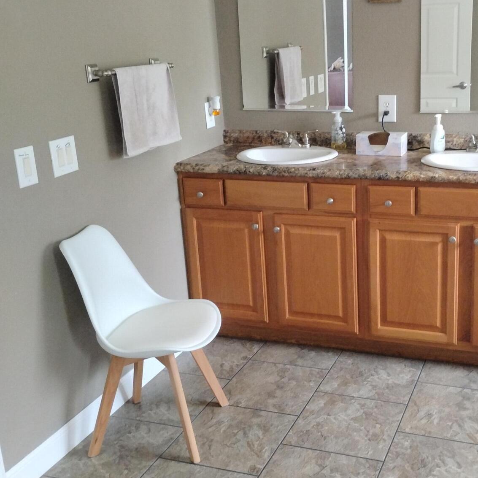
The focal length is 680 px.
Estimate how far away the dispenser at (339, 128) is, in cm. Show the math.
Opposite edges: (338, 111), (338, 151)
Actual span ≈ 20.0 cm
Apparent span = 151 - 111 = 40 px
Distance from the camera = focal length × actual span / apparent span = 680 × 20.0 / 40 = 340.0 cm
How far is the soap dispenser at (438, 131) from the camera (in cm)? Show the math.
Opposite edges: (437, 113), (437, 153)
Actual span ≈ 19.1 cm
Apparent span = 153 - 113 = 40 px
Distance from the camera = focal length × actual span / apparent span = 680 × 19.1 / 40 = 324.7 cm
